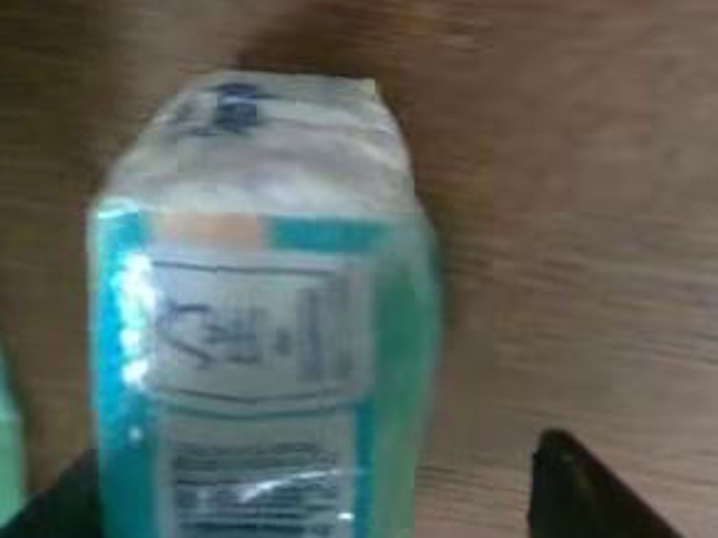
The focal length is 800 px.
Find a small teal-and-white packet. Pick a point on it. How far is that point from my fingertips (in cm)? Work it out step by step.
Where the fingertips would meet: at (326, 474), depth ~ 9.5 cm
Small teal-and-white packet: at (262, 331), depth ~ 6.6 cm
Forward = object depth - fingertip depth = 6.6 - 9.5 = -2.9 cm
Right of the fingertips ~ -0.5 cm
Down from the fingertips ~ -2.2 cm
Straight-line distance = sqrt(forward**2 + right**2 + down**2) = sqrt((-2.9)**2 + (-0.5)**2 + (-2.2)**2) = 3.7 cm
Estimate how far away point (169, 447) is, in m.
0.067
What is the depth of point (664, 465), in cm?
11.2
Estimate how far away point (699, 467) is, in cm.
11.1
